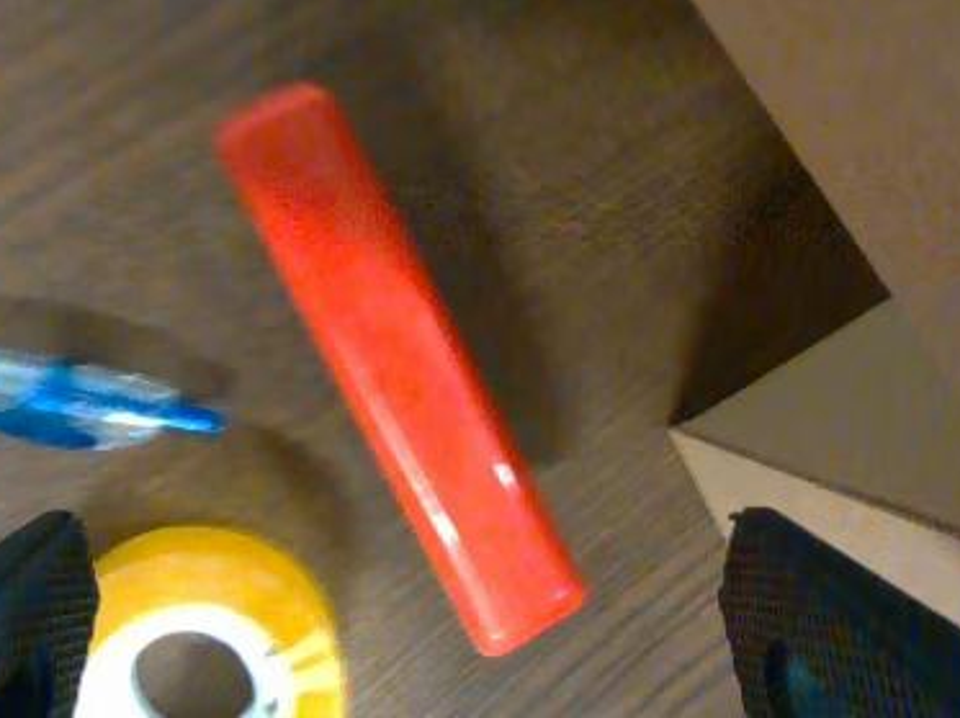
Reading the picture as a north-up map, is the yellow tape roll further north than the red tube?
no

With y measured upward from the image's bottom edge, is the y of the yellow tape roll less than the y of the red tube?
yes

